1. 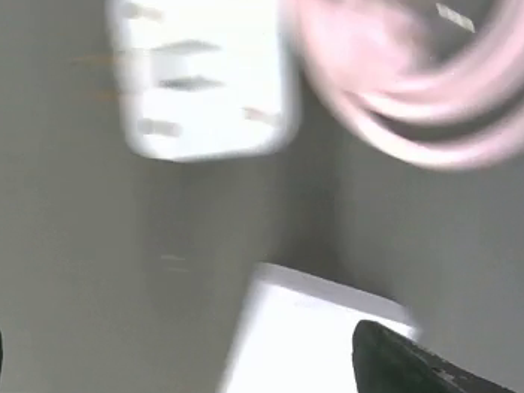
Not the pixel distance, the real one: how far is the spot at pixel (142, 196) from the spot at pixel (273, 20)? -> 8.2cm
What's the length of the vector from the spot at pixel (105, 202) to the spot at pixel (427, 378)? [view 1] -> 15.9cm
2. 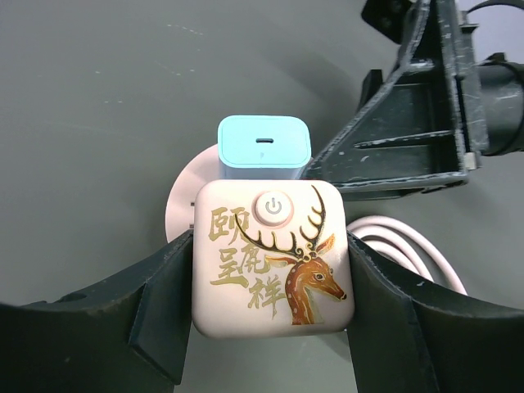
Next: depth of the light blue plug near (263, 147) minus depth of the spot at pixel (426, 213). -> -13.2cm
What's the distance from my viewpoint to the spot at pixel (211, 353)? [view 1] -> 23.6cm
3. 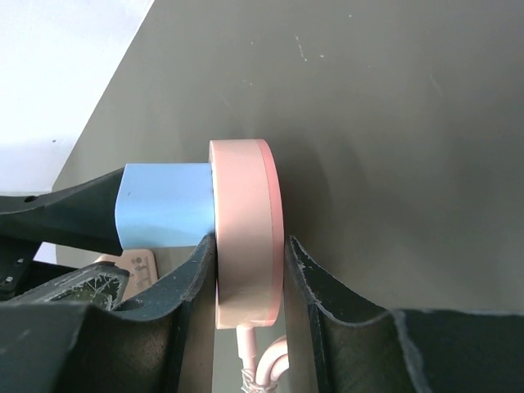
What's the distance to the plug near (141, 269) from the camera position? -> 33.8cm
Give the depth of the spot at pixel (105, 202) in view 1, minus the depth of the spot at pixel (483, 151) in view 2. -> 6.6cm
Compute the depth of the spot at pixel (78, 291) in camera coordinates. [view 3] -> 13.4cm
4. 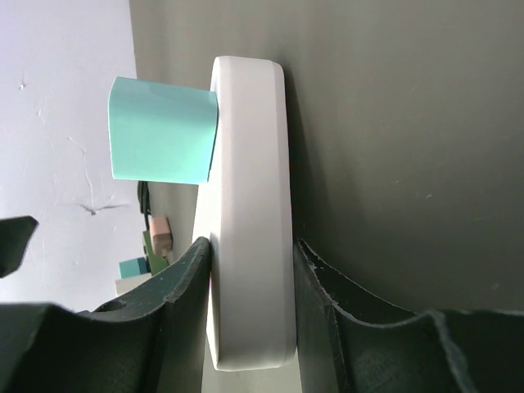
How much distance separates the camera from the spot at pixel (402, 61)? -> 9.8cm
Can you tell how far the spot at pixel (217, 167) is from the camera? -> 13.1cm
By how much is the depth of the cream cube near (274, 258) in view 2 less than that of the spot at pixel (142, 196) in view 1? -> 12.3cm
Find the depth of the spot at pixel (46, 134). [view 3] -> 57.8cm
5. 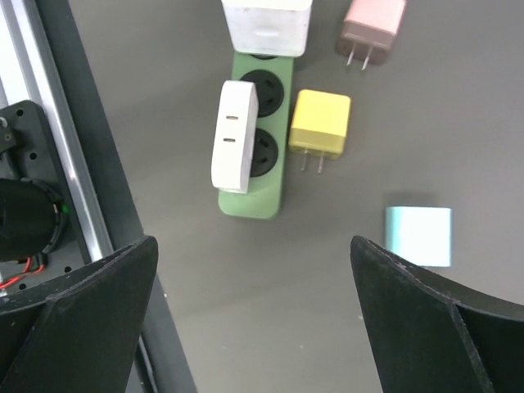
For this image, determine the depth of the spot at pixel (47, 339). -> 7.1cm
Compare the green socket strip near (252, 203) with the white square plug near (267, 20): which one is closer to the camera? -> the white square plug
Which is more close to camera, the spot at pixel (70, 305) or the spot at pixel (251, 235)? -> the spot at pixel (70, 305)
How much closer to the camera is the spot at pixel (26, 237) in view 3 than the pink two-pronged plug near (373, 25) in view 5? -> 3.8cm
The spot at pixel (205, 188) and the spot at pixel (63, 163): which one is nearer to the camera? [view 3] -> the spot at pixel (205, 188)
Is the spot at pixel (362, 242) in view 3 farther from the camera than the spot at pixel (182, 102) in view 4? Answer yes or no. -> yes
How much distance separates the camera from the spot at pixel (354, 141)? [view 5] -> 26.1cm
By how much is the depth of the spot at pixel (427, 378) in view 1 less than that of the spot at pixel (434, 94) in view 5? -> 15.5cm
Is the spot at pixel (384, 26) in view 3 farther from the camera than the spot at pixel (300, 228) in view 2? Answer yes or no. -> yes
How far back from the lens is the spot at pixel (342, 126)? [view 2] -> 27.8cm
